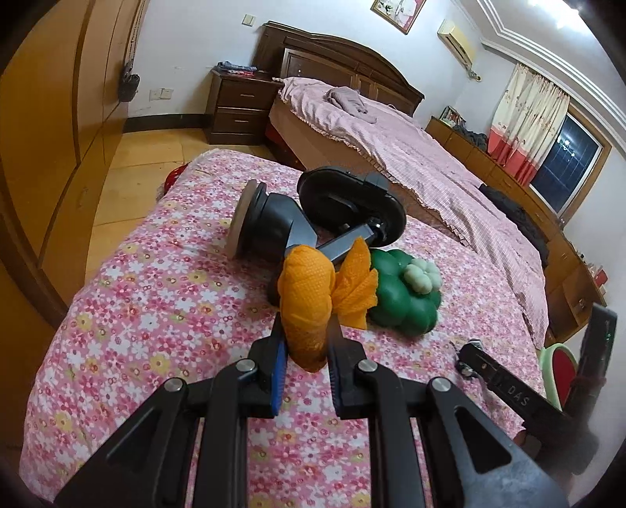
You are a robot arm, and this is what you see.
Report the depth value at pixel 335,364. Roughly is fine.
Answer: 8 cm
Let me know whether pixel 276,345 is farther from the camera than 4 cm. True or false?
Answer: True
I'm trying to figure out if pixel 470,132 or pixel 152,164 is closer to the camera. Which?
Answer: Pixel 152,164
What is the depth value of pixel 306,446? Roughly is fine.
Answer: 11 cm
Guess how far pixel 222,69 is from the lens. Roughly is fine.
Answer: 118 cm
